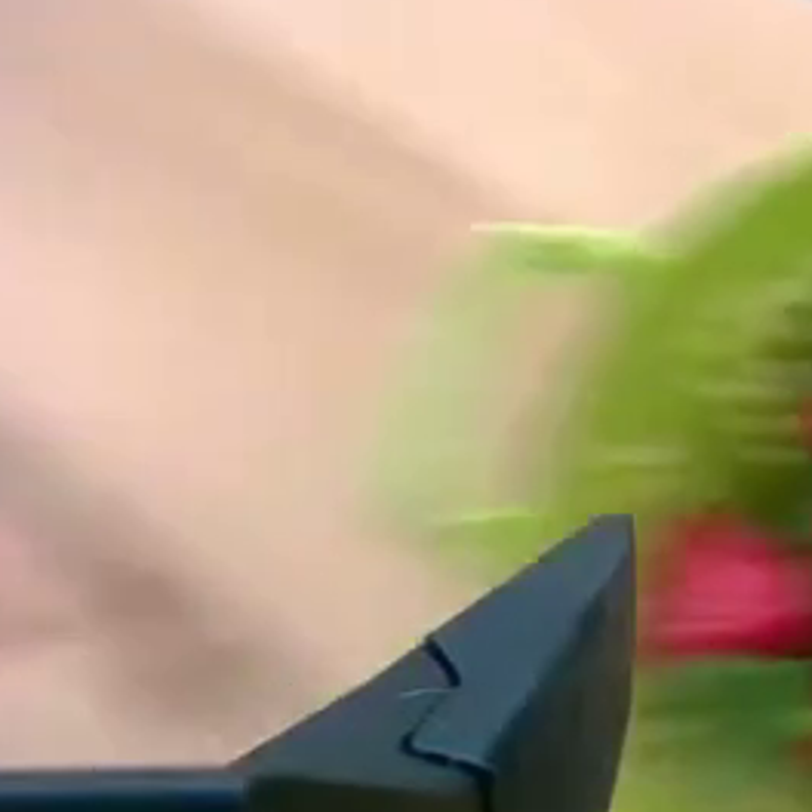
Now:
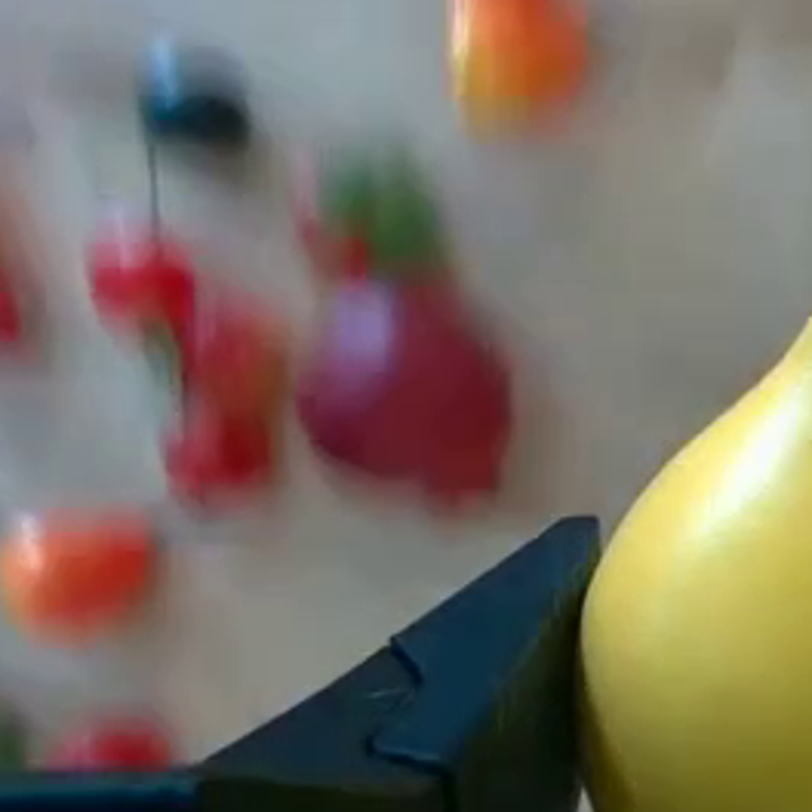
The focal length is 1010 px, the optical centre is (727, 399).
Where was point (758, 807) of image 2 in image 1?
out of view
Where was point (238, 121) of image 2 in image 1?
out of view
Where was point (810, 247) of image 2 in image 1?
hidden
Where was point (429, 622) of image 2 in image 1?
on the gripper
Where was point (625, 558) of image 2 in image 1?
moved
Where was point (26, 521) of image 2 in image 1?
out of view
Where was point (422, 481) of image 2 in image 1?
out of view
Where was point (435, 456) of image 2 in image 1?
out of view
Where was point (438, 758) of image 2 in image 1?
on the gripper
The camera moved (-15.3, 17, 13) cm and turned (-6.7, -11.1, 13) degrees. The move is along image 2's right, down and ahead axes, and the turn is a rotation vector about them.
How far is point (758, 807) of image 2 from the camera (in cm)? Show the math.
Match in image 1: out of view, so can't triangulate
Depth ≈ 7.6 cm
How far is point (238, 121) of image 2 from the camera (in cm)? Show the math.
Match in image 1: out of view, so can't triangulate
Depth ≈ 25.5 cm
